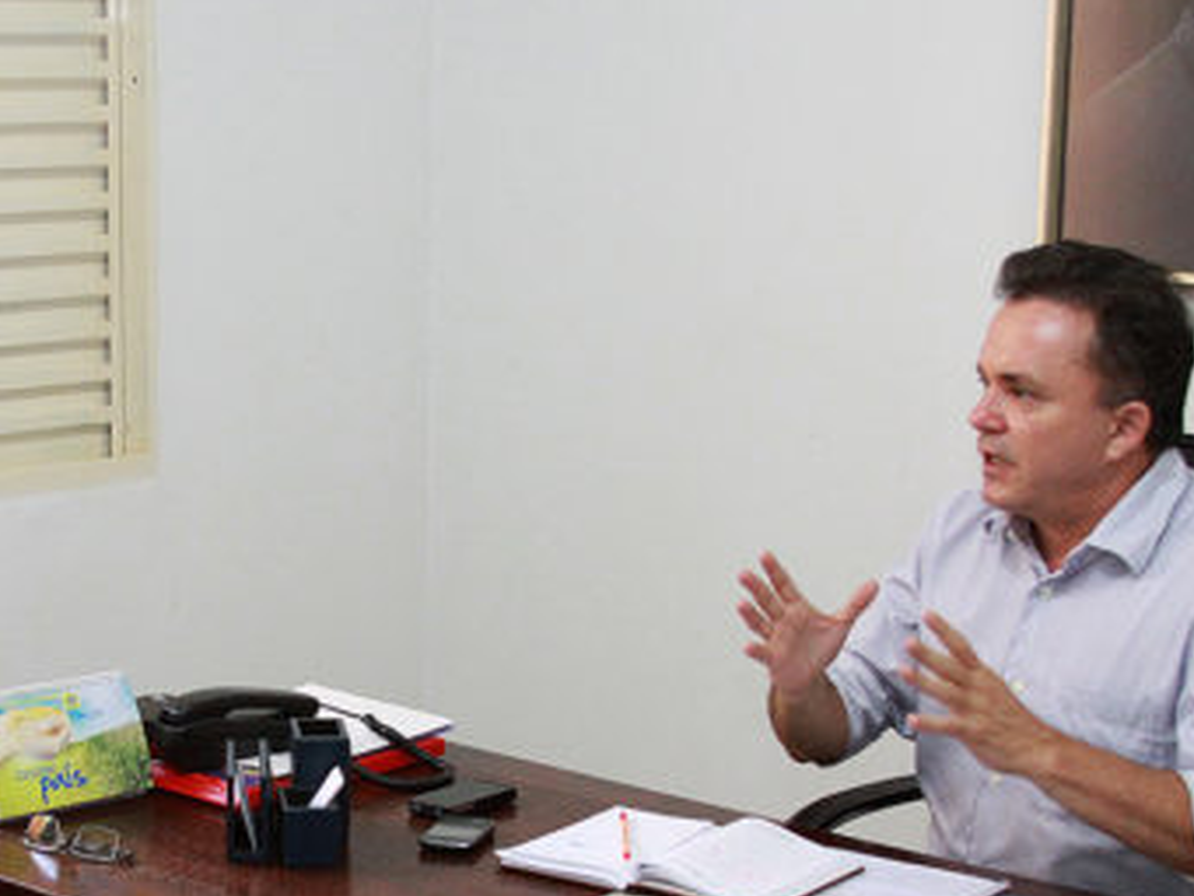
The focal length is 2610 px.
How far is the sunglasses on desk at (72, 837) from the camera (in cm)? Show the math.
Edge pixels: (23, 830), (133, 852)
Actual size parallel to the image plane ≈ 12.3 cm
Apparent size = √((133 - 23)² + (852 - 830)²) = 112 px
Distance from the camera = focal length · actual size / apparent size = 2610 · 12.3 / 112 = 286.6 cm
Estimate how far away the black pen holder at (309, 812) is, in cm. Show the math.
Edge pixels: (336, 766), (336, 869)
Actual size parallel to the image plane ≈ 11.0 cm
Apparent size = 869 - 766 = 103 px
Distance from the camera = focal length · actual size / apparent size = 2610 · 11.0 / 103 = 278.7 cm
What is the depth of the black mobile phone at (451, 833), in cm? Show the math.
Edge pixels: (418, 836), (493, 836)
Actual size parallel to the image plane ≈ 8.0 cm
Apparent size = 493 - 418 = 75 px
Distance from the camera = focal length · actual size / apparent size = 2610 · 8.0 / 75 = 278.4 cm
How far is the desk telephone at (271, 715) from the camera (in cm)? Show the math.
Edge pixels: (143, 731), (447, 731)
Actual size parallel to the image plane ≈ 35.5 cm
Apparent size = 447 - 143 = 304 px
Distance from the camera = focal length · actual size / apparent size = 2610 · 35.5 / 304 = 304.8 cm
